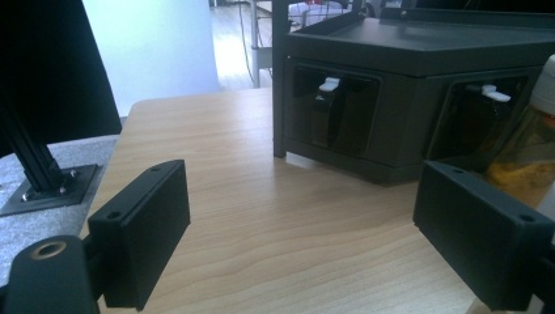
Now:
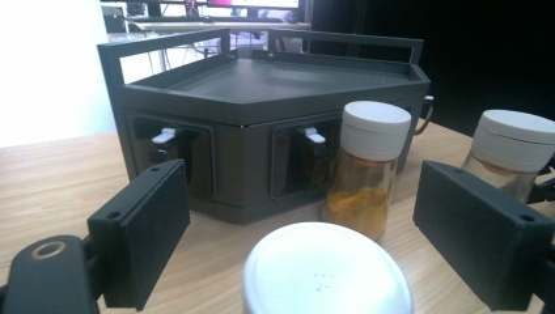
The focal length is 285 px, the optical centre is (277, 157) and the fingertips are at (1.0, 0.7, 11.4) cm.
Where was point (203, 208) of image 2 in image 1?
[347, 165]
